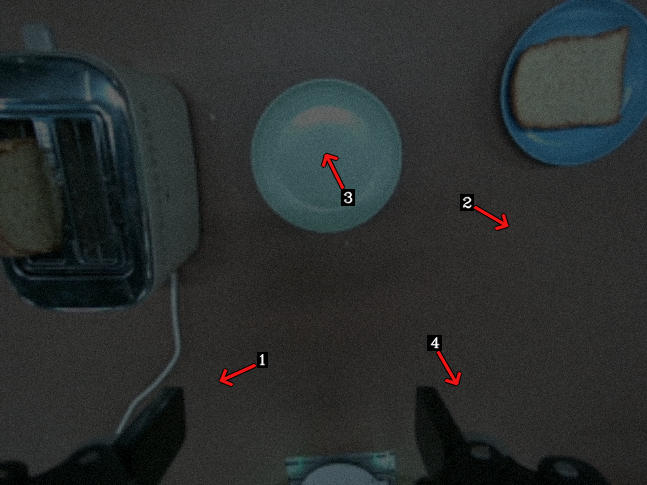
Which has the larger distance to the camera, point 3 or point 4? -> Point 4.
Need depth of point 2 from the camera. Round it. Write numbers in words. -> Fifty-seven centimetres.
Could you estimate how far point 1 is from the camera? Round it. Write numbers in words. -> Sixty-four centimetres.
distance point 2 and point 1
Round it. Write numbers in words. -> Fifty-one centimetres.
